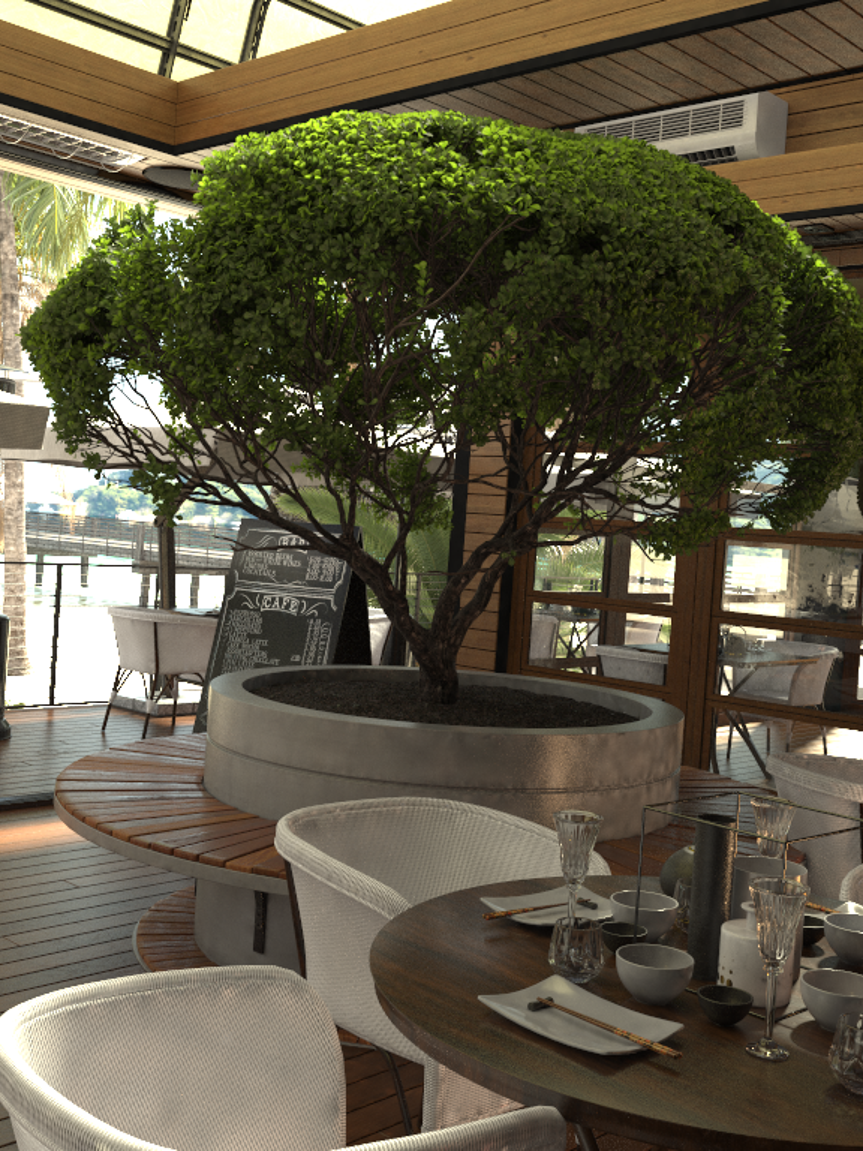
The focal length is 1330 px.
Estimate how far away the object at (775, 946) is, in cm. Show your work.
Edges: (781, 875), (776, 1061)
Actual size ≈ 25.2 cm
Size in the image = √((781 − 776)² + (1061 − 875)²) = 186 px
Distance = focal length × actual size ÷ size in the image = 1330 × 25.2 ÷ 186 = 180.2 cm
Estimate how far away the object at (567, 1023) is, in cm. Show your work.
Edges: (479, 997), (682, 1027)
Actual size ≈ 28.2 cm
Size in the image = √((682 − 479)² + (1027 − 997)²) = 205 px
Distance = focal length × actual size ÷ size in the image = 1330 × 28.2 ÷ 205 = 183.0 cm
